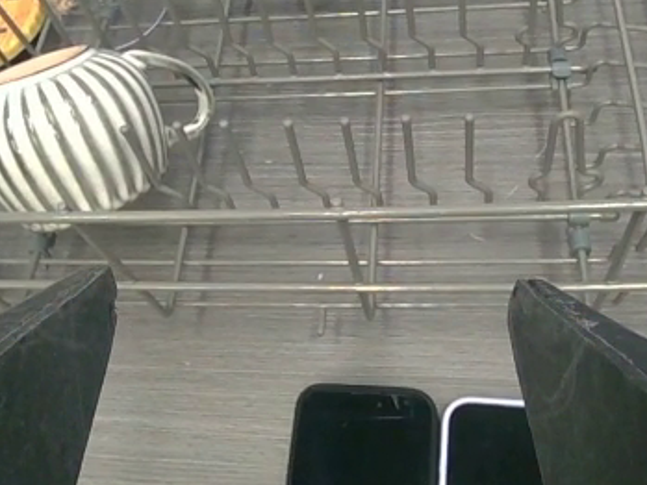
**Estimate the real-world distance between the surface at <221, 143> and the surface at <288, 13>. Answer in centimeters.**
They're about 11.5 centimeters apart.

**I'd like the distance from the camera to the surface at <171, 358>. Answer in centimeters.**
It's 42.3 centimeters away.

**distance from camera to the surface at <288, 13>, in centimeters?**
It's roughly 51.7 centimeters from the lens.

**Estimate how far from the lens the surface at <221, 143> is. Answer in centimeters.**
Depth: 47.7 centimeters.

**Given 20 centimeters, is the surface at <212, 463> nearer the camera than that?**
No

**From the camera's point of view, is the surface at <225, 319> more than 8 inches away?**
Yes

